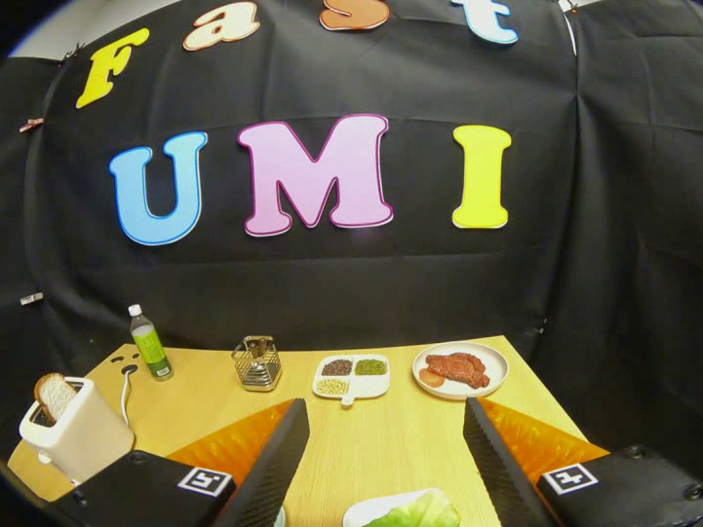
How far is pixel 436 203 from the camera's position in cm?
75.0

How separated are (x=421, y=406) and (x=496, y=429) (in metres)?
0.489

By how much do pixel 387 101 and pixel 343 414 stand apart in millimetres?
794

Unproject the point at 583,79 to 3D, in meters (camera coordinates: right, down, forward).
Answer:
(0.686, -0.684, 0.630)

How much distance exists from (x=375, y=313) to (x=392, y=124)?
1.794ft

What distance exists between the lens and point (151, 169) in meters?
0.718

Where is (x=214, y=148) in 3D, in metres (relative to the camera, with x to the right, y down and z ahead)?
(-0.355, -0.333, 0.712)

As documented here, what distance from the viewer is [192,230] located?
76.4 cm

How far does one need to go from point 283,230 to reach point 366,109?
1.287 feet

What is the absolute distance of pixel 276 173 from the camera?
728 millimetres

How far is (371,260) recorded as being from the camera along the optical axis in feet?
2.572

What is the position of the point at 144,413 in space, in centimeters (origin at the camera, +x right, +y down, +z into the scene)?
(-46.2, 35.6, 50.8)

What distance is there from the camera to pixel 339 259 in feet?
2.571

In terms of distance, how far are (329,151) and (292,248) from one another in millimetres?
283

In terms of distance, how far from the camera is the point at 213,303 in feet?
2.670

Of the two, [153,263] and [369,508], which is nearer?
[369,508]

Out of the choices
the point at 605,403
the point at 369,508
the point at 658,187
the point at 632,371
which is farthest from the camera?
the point at 605,403

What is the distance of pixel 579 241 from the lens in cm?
74.4

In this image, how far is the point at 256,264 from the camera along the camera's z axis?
78.7cm

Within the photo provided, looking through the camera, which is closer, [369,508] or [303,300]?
[369,508]

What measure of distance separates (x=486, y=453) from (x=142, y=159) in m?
0.980

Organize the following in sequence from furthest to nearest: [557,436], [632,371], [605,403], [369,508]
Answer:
[605,403] → [632,371] → [369,508] → [557,436]

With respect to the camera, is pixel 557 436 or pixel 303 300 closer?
pixel 557 436
